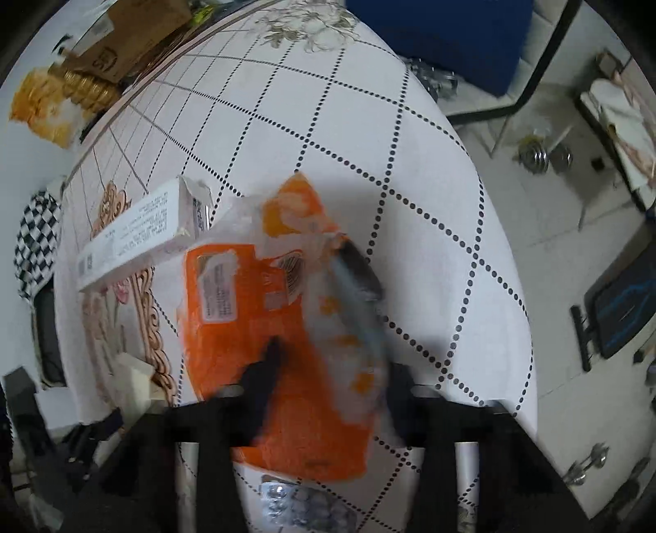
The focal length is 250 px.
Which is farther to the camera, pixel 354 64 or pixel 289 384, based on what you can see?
pixel 354 64

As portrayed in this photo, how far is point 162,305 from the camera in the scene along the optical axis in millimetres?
187

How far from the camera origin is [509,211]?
2.359ft

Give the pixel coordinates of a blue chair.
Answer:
[443,37]

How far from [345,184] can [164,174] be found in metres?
0.188

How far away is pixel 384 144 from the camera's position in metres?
0.142

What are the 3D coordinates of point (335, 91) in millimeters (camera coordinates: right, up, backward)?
(9, 144, -155)

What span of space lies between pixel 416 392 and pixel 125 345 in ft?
0.921

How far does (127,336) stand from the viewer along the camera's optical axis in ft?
0.668

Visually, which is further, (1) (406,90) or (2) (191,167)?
(2) (191,167)

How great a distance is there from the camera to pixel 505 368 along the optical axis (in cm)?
11.2

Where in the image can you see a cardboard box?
[122, 44]

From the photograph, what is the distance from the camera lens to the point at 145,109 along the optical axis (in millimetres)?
246

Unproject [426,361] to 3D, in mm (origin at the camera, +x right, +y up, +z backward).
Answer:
(57, -46, -127)

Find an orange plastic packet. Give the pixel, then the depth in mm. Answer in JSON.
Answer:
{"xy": [286, 335], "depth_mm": 120}

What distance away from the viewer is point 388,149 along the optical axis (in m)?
0.141

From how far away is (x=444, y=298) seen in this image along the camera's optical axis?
12.7cm

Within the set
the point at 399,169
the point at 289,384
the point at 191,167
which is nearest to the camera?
the point at 289,384

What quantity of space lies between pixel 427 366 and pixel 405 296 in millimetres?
42

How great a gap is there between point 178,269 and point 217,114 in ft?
0.496
